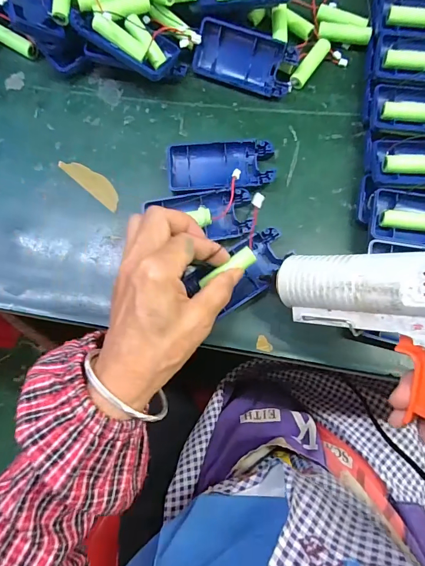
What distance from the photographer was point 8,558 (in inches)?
9.07

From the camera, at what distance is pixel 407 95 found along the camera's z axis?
0.324 metres

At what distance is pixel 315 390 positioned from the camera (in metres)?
0.553

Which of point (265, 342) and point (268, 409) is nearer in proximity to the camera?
point (265, 342)

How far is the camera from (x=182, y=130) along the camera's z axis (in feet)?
1.134

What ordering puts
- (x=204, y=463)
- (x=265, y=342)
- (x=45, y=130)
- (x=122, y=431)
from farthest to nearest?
(x=204, y=463), (x=45, y=130), (x=265, y=342), (x=122, y=431)

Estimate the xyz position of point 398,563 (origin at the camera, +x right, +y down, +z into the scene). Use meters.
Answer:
(0.134, 0.201, 0.262)

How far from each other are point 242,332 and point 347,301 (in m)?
0.102

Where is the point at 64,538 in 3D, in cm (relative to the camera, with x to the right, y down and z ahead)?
(-9.9, 17.1, 24.5)

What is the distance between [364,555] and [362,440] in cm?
21.7

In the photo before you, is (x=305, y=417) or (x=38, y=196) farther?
(x=305, y=417)

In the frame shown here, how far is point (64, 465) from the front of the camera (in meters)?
0.215

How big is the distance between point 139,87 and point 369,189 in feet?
0.780

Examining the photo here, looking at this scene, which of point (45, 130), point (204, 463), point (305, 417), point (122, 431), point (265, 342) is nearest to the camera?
point (122, 431)

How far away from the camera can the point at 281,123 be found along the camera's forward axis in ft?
1.137

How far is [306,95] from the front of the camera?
0.351 m

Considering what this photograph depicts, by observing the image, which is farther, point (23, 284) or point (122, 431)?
point (23, 284)

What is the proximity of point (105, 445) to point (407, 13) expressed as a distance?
43.1cm

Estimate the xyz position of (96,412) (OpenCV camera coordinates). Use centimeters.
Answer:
(-7.1, 7.9, 22.3)

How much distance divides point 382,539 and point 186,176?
34.1cm

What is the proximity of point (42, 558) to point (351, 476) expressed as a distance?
0.348 meters

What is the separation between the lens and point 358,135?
342mm

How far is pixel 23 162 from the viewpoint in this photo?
340 mm
